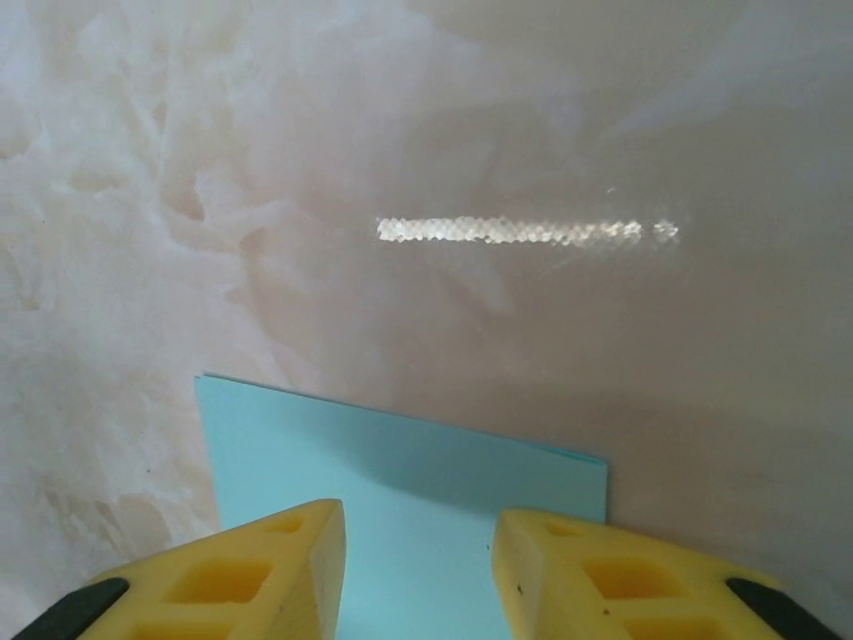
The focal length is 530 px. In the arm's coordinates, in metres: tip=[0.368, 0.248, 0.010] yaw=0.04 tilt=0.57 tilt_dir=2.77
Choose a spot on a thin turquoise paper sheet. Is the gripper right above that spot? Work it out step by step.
Thin turquoise paper sheet: pixel (421, 486)
Spot straight below the gripper: (443, 509)
Offset right in the image ≈ -0.005 m
Offset up in the image ≈ 0.004 m
Image right, in the arm's axes = (cos(yaw), sin(yaw)) = (cos(0.04), sin(0.04)) = (0.999, 0.040)
Image up, in the arm's axes = (-sin(yaw), cos(yaw)) = (-0.040, 0.999)
Move = offset right × image right + offset up × image up = -0.005 × (0.999, 0.040) + 0.004 × (-0.040, 0.999) = (-0.005, 0.004) m
Target = tip + move = (0.368, 0.248) + (-0.005, 0.004) = (0.363, 0.252) m
Length of the move = √((-0.005)² + 0.004²) = 0.006 m
Lined up (within 0.02 m)? 0.006 < 0.02, so yes
